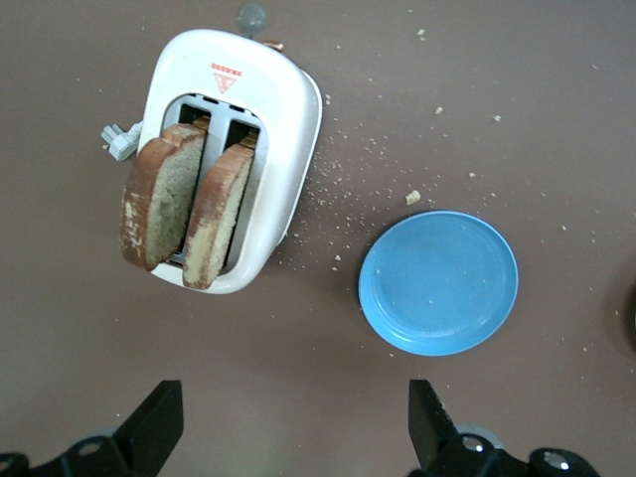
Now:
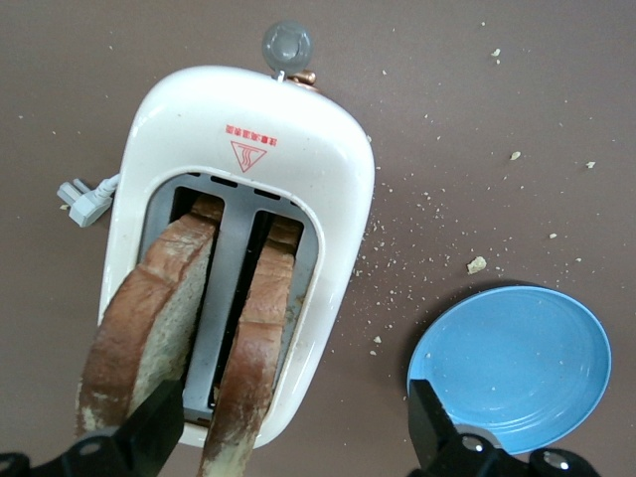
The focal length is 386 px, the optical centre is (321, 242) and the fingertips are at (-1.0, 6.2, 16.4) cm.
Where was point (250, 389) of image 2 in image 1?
[214, 194]
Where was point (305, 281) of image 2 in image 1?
[261, 168]
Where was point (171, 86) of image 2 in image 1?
[179, 40]
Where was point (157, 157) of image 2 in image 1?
[170, 84]
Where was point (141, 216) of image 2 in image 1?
[160, 121]
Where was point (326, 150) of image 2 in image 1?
[272, 79]
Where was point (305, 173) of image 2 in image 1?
[259, 93]
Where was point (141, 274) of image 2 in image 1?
[159, 140]
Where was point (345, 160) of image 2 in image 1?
[283, 86]
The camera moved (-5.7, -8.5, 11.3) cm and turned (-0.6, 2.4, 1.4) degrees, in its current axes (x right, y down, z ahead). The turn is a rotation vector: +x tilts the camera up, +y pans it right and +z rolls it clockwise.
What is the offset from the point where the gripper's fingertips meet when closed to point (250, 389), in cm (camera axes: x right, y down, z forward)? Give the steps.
In image 1: (214, 194)
Lens distortion: small
Corrected for the turn = (214, 194) rotated by (0.6, -2.4, -1.4) degrees = (195, 192)
Shift in y = 192 - 389 = -197 px
Pixels from centre = 192 - 242 = -50 px
Depth = (focal length × move down - pixels from centre × move ahead) / shift = (386 × (-8.5) - (-50) × 11.3) / (-197) = (-3281 - (-565)) / (-197) = -2716 / (-197) = 13.8 cm
Right of the camera = (x - centre x) × depth / focal length = (250 - 321) × 13.8 / 386 = -2.5 cm
Down from the camera = (y - centre y) × depth / focal length = (389 - 242) × 13.8 / 386 = 5.3 cm
Offset = (right, down, depth) - fingertips = (-2.5, 5.3, 13.8) - (-1.0, 6.2, 16.4) = (-1.5, -0.9, -2.6) cm
Between the fingers? maybe
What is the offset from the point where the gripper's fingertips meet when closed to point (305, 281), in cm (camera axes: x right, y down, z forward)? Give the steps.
In image 1: (261, 168)
Lens distortion: small
Corrected for the turn = (261, 168) rotated by (0.6, -2.4, -1.4) degrees = (242, 165)
Shift in y = 165 - 281 = -116 px
Pixels from centre = 165 - 242 = -77 px
Depth = (focal length × move down - pixels from centre × move ahead) / shift = (386 × (-8.5) - (-77) × 11.3) / (-116) = (-3281 - (-870.1)) / (-116) = -2410.9 / (-116) = 20.8 cm
Right of the camera = (x - centre x) × depth / focal length = (305 - 321) × 20.8 / 386 = -0.9 cm
Down from the camera = (y - centre y) × depth / focal length = (281 - 242) × 20.8 / 386 = 2.1 cm
Offset = (right, down, depth) - fingertips = (-0.9, 2.1, 20.8) - (-1.0, 6.2, 16.4) = (0.1, -4.1, 4.4) cm
Between the fingers? no
